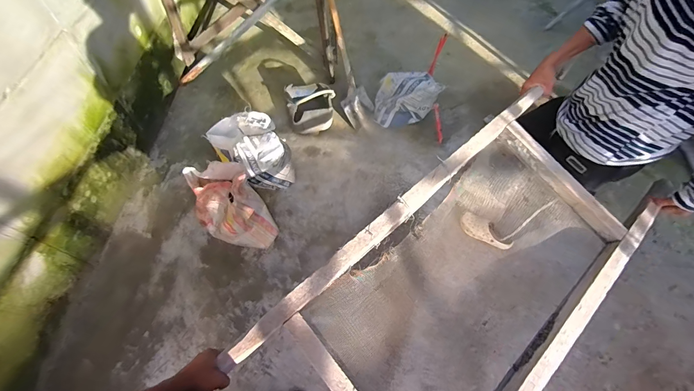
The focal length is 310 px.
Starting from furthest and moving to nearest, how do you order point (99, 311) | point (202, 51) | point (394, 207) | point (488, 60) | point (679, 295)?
point (488, 60) → point (202, 51) → point (679, 295) → point (99, 311) → point (394, 207)

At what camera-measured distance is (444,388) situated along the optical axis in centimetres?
132.4

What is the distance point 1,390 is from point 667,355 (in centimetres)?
278.9

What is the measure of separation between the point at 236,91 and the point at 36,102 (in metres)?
1.061

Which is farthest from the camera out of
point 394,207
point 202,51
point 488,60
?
point 488,60

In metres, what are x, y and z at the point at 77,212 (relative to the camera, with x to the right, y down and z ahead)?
(-1.158, 0.071, 1.321)

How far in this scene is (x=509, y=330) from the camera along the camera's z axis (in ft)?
4.510

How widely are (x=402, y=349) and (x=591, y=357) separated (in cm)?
83.9

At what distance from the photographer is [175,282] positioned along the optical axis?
1477mm

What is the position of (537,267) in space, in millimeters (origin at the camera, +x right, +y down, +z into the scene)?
(998, 378, 1611)

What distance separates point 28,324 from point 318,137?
1.523 meters

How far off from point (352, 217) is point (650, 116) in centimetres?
114.0

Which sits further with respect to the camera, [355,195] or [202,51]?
[202,51]

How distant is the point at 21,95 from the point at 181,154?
0.760 metres

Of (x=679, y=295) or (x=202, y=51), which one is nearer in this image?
(x=679, y=295)

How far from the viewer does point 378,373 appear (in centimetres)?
138.5

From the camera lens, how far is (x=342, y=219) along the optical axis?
159.0 cm

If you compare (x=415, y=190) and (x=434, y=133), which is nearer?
(x=415, y=190)

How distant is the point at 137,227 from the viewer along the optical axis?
1601 millimetres

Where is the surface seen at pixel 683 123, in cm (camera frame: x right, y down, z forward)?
(81.8, -17.5, 74.7)

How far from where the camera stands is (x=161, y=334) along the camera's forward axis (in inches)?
52.38

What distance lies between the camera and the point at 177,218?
164.2cm

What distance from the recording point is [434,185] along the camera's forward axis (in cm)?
84.2
